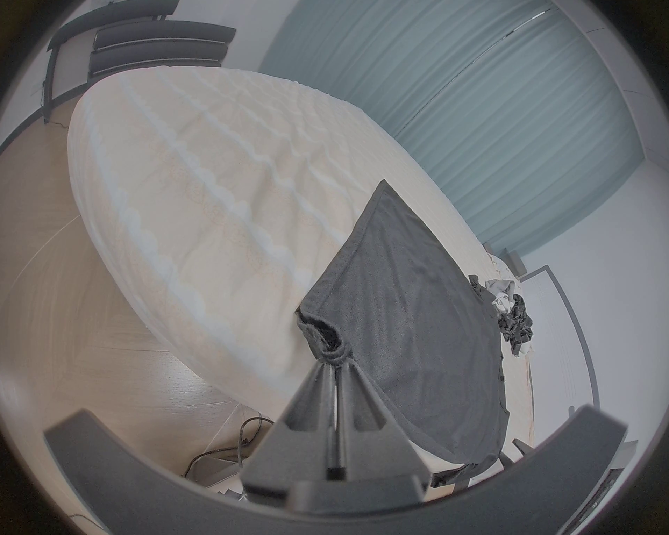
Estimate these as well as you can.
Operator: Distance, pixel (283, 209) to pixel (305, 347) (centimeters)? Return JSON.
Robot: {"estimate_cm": 13}
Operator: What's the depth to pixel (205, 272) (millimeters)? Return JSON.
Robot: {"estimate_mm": 109}
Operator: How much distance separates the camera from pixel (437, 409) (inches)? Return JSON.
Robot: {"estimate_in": 6}
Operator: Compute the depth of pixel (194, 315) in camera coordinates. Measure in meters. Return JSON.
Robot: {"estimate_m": 0.10}
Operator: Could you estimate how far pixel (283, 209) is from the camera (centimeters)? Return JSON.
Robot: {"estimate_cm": 18}
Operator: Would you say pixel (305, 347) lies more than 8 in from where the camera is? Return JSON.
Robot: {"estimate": false}
